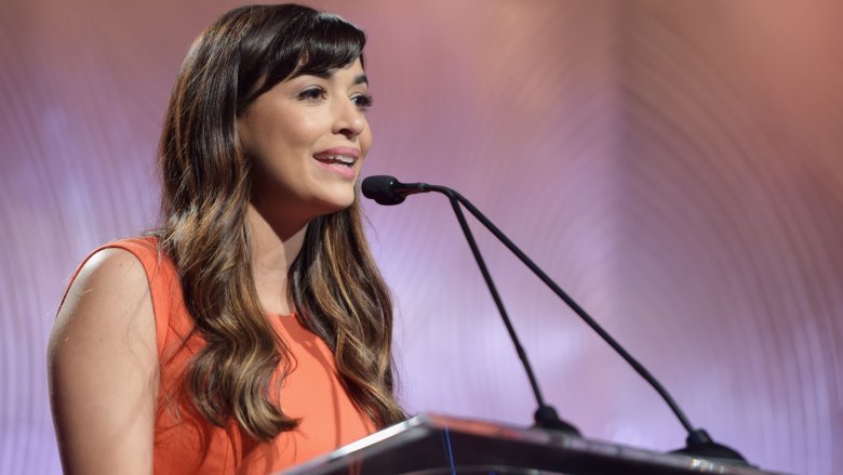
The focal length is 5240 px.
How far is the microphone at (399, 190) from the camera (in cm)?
514.7
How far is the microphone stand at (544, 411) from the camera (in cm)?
499.2
